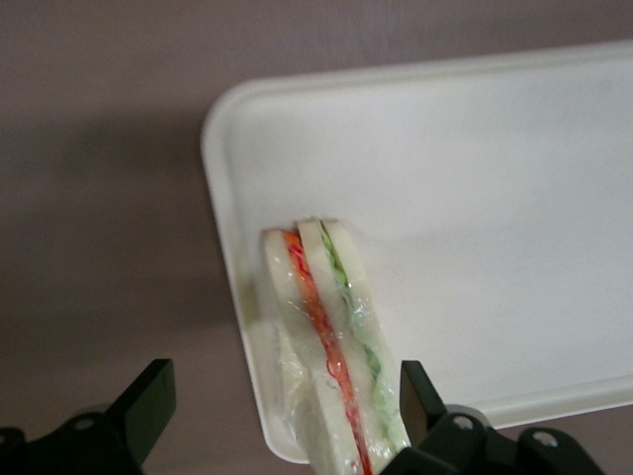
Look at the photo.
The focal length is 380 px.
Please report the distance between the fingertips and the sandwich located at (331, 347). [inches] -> Approximately 1.6 in.
